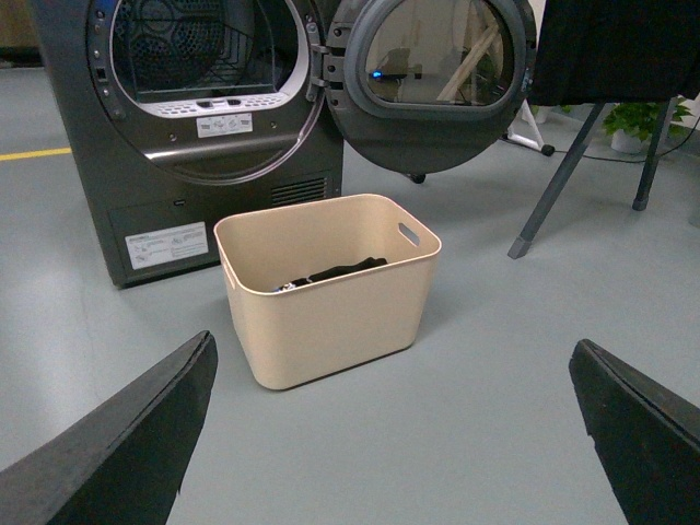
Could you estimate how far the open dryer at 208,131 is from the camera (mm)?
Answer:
972 mm
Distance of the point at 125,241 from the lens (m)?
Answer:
0.983 m
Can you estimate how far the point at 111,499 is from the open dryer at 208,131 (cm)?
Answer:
100.8 cm
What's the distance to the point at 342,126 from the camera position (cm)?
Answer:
102.0 cm
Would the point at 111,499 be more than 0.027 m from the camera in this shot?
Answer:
yes
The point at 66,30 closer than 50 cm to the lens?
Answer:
no
